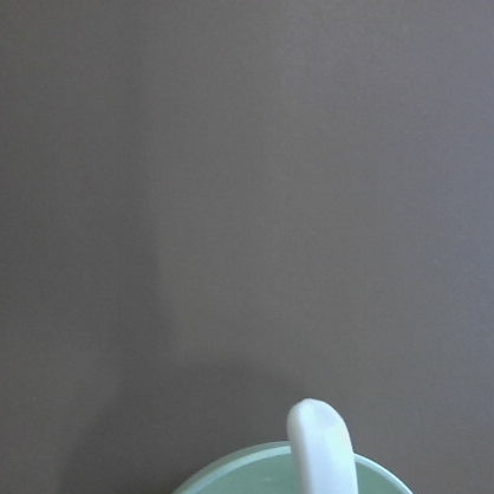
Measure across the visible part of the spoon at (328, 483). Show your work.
Actual span ≈ 1.5 cm
Edge pixels: (301, 487), (357, 479)
Span in the image = sqrt((357 - 301)^2 + (487 - 479)^2) = 57 px
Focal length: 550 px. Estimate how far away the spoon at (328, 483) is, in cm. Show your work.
Distance from the camera = focal length * actual span / span in the image = 550 * 1.5 / 57 = 14.5 cm
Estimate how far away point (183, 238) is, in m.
0.250
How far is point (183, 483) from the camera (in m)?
0.246
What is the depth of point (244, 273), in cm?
25.8
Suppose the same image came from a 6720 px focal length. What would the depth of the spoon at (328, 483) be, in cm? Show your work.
Distance from the camera = focal length * actual span / span in the image = 6720 * 1.5 / 57 = 176.8 cm
